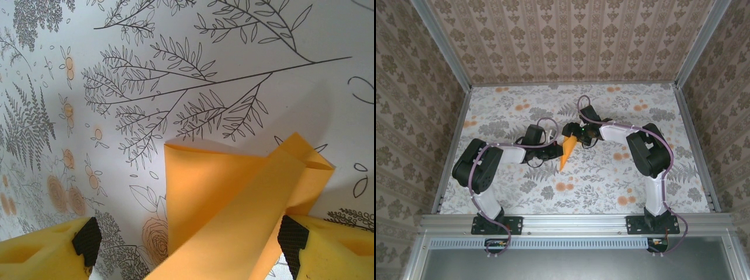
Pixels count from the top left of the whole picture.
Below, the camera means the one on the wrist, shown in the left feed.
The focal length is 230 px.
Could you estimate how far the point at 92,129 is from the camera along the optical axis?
16.6cm

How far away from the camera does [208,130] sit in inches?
4.21

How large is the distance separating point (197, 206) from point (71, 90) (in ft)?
0.435

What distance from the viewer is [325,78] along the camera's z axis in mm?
75

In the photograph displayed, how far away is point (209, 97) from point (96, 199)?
0.133 metres

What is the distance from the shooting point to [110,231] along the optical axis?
0.180 meters

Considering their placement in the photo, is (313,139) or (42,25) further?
(42,25)

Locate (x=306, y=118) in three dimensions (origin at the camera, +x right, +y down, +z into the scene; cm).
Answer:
(4.2, -0.8, 8.1)

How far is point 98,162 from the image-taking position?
0.557 ft

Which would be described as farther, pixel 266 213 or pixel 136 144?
pixel 136 144

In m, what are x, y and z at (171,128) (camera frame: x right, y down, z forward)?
(-0.009, -0.006, 0.121)

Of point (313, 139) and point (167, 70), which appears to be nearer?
point (313, 139)

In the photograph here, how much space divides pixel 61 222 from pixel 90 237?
0.614 ft

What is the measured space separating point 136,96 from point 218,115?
0.055m

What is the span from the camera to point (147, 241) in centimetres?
15.2

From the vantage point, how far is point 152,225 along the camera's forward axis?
0.477ft

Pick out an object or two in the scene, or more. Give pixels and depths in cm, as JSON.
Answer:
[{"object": "curled paper", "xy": [233, 198], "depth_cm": 8.9}]

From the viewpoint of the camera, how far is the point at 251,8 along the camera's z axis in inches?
3.35
